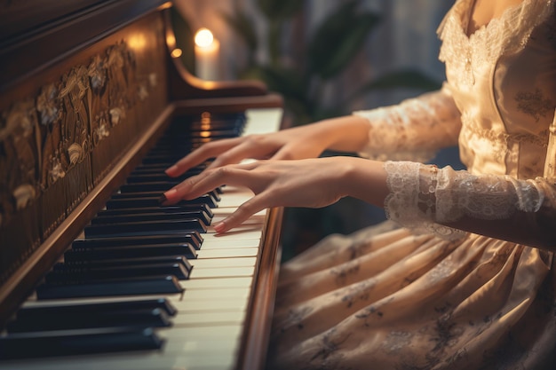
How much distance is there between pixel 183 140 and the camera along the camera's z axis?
5.66 feet

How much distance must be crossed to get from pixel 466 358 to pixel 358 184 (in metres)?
0.35

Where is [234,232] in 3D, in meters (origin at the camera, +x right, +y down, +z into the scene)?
(-0.08, 0.09, 1.22)

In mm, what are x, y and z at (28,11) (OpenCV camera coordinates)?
(-397, -277, 1068)

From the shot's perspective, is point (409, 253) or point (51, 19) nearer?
point (51, 19)

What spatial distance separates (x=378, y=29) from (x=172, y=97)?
1720 millimetres

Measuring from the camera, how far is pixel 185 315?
3.11ft

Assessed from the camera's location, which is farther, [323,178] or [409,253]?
[409,253]

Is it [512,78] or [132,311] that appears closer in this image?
[132,311]

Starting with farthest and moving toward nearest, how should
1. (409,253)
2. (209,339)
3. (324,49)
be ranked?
1. (324,49)
2. (409,253)
3. (209,339)

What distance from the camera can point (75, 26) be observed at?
3.89 feet

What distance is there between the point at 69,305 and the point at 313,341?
1.55ft

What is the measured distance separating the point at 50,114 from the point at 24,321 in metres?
0.38

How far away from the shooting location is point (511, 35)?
121 centimetres

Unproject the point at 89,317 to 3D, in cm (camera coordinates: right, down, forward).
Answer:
(-26, 18, 93)

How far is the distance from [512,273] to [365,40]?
211 cm

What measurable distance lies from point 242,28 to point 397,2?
77 cm

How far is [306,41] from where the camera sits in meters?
3.48

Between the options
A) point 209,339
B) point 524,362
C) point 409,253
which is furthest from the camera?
point 409,253

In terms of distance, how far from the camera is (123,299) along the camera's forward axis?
3.25 feet

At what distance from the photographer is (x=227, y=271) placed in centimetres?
108

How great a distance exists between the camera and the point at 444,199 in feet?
3.77

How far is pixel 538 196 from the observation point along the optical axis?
3.67ft
